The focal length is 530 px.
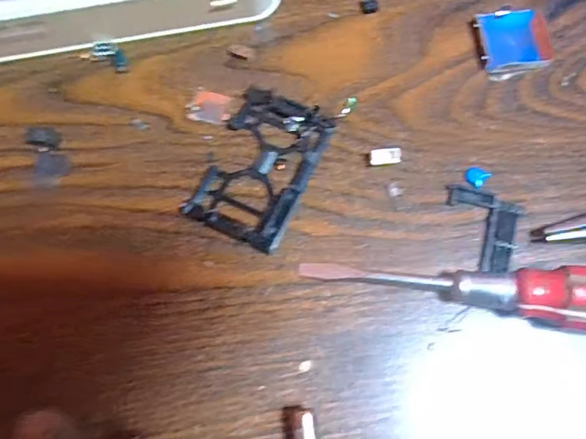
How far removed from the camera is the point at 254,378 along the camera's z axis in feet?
0.647

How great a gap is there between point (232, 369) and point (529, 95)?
0.550 feet

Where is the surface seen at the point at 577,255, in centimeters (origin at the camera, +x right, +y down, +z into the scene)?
(11.3, 1.4, 21.1)

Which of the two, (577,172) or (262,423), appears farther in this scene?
(577,172)

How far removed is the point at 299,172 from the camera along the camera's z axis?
21.8 cm

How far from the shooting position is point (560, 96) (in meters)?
0.226

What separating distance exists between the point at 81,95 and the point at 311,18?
0.345 feet

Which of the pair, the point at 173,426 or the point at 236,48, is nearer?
the point at 173,426

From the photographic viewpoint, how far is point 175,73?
9.00 inches

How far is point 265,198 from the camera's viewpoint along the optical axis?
8.47 inches

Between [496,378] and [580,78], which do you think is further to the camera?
[580,78]

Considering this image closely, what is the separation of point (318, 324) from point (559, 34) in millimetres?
166

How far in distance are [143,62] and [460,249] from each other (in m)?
0.154

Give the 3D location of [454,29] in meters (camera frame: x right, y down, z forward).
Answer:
(0.071, -0.084, 0.235)

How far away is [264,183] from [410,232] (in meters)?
0.062

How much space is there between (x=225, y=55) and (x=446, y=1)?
10.3 centimetres

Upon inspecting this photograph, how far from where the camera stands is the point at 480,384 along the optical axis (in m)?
0.198

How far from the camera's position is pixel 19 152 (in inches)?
8.48

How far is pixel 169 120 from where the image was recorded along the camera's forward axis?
0.224 meters

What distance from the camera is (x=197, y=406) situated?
0.197m

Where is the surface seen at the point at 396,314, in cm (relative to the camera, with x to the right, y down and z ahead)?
(4.0, 3.7, 20.4)
